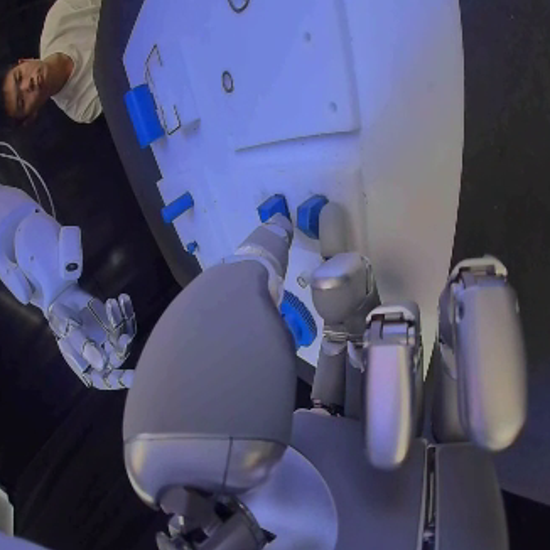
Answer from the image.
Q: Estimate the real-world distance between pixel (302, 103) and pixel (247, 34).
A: I'd say 5.1 centimeters.
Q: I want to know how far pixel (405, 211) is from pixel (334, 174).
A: ~4.2 centimeters
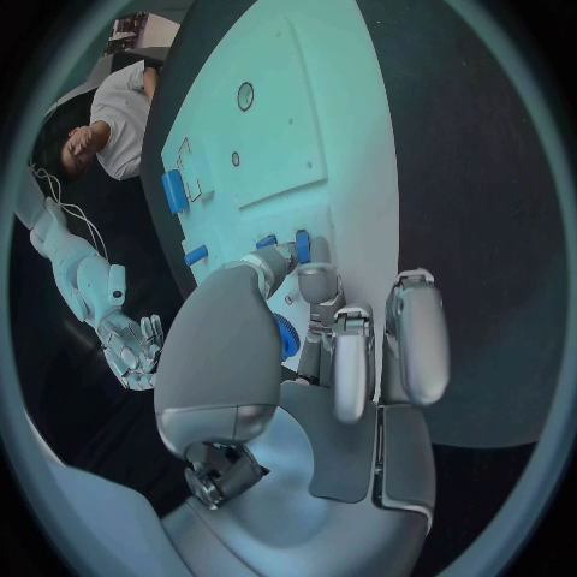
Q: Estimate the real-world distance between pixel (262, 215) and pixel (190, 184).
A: I'd say 12.6 centimeters.
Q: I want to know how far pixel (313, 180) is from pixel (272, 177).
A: ~3.9 centimeters
